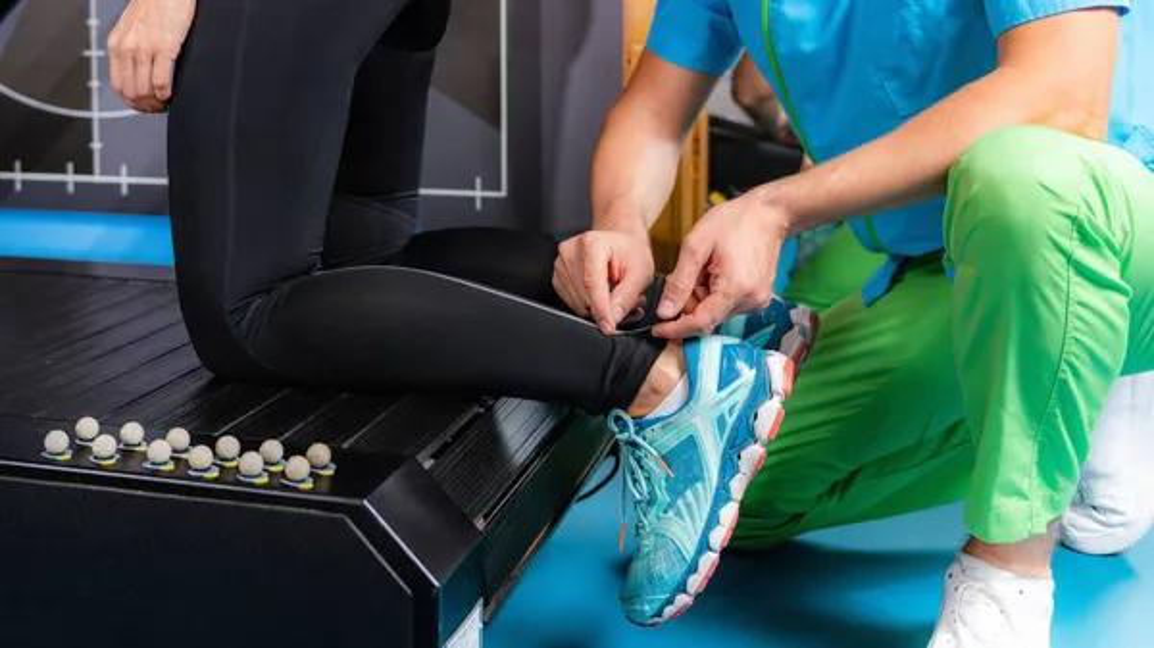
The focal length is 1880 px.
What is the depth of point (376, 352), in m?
1.645
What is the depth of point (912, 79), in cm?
174.5
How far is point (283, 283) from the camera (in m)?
1.648
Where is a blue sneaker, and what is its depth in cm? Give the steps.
Pixel: (695, 472)
Edge pixels: (637, 622), (745, 345)
Apparent size = √((745 - 637)² + (622 - 345)²) = 297 px
Real size ≈ 25.0 cm
Distance from the camera = focal length · real size / apparent size = 1880 · 25.0 / 297 = 158.2 cm
